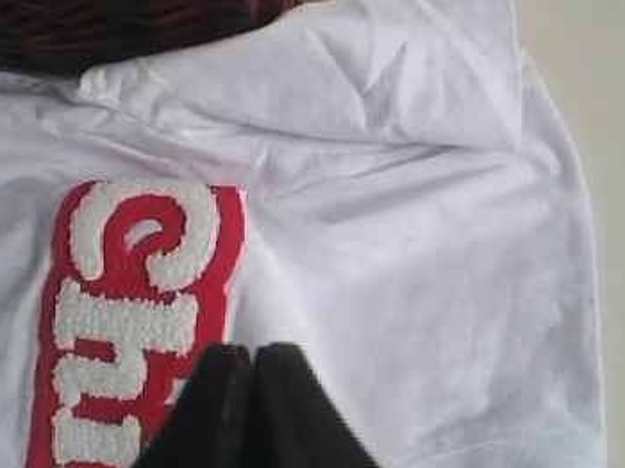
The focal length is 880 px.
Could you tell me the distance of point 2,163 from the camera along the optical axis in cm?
40.1

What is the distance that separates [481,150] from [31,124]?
20.5 centimetres

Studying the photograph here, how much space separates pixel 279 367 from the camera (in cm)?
10.9

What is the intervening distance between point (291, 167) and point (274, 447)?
0.980 ft

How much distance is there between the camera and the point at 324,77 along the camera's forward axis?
1.253 feet

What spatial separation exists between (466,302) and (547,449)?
0.060 meters

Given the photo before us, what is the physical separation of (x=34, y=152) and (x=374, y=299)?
0.170m

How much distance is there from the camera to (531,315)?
35.6 cm

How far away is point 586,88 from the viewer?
0.378 metres

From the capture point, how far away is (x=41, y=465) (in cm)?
35.2

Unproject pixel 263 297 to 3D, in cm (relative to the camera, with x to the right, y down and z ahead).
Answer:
(-2.0, 2.6, 36.1)

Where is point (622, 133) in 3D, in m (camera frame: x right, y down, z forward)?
(0.127, -0.042, 0.371)

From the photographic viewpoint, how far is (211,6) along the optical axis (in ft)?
1.135

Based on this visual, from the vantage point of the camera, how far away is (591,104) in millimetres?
376

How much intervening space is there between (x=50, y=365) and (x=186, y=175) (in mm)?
99

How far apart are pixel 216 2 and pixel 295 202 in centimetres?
9.2

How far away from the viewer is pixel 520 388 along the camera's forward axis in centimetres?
35.0

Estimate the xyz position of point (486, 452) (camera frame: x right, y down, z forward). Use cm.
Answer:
(6.5, 8.1, 34.6)
